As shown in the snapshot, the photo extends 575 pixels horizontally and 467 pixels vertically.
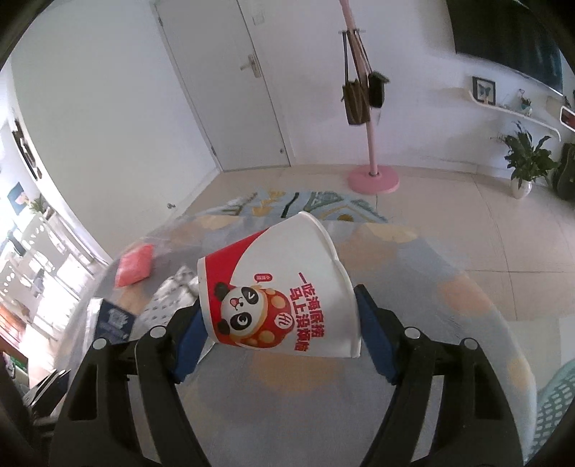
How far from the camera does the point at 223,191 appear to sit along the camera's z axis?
186.4 cm

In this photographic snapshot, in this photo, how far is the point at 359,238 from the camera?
19.0 cm

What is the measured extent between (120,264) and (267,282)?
0.24 meters

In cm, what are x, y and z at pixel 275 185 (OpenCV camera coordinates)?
(-10.0, -37.7, 170.3)

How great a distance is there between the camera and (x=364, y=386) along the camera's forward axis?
0.363 feet

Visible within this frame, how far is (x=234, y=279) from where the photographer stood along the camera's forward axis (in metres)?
0.10

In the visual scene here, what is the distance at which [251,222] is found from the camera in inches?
9.32

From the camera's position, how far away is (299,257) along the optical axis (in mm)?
108

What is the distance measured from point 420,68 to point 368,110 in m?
0.53

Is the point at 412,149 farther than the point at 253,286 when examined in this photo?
Yes

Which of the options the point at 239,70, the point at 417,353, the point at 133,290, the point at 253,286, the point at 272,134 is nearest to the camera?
the point at 417,353

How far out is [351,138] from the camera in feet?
4.85

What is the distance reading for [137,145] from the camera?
50.66 inches

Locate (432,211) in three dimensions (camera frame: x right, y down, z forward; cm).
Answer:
(83.9, -12.8, 108.8)

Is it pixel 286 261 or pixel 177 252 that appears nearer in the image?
pixel 286 261

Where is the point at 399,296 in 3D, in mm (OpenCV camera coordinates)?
(83, 46, 145)

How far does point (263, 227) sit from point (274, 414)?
0.566 feet

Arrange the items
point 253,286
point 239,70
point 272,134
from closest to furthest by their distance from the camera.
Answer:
point 253,286, point 239,70, point 272,134

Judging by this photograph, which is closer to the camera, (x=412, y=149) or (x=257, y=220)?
(x=257, y=220)

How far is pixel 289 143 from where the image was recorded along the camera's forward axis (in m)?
1.71

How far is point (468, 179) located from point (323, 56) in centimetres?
131.7

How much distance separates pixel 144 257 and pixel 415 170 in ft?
5.51

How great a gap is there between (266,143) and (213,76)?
0.76 metres
